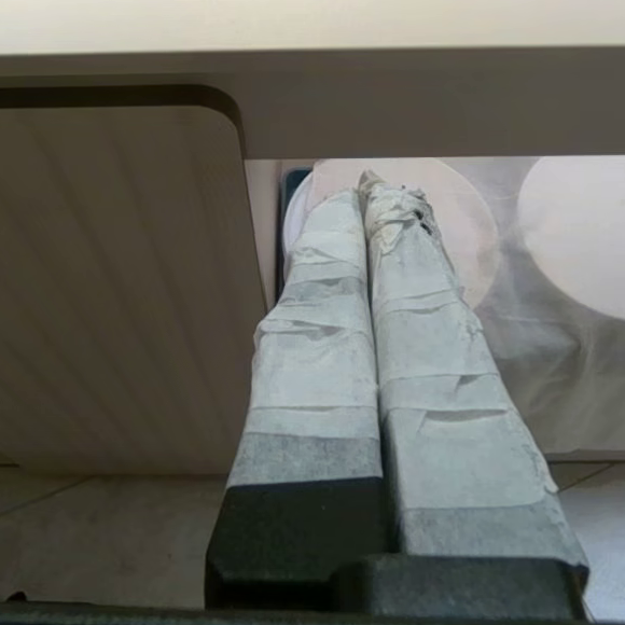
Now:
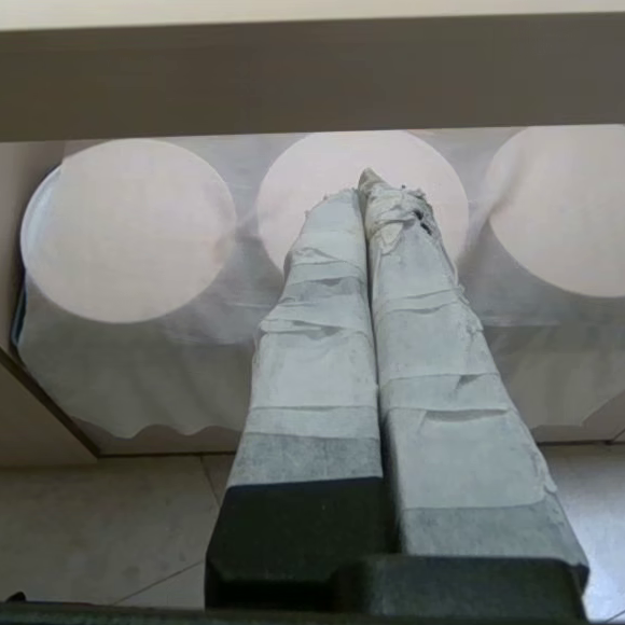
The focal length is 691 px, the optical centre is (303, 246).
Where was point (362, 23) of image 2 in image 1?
out of view
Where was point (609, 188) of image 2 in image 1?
out of view
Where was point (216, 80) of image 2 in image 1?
out of view
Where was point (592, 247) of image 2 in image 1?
out of view
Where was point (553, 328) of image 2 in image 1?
out of view
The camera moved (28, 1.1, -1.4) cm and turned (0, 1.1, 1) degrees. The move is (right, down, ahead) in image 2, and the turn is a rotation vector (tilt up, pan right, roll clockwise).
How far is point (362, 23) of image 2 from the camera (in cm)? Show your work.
Same point in image 1: out of view, so can't triangulate
Depth by eye ≈ 35.1 cm
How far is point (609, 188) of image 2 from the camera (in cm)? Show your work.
Same point in image 1: out of view, so can't triangulate
Depth by eye ≈ 79.0 cm
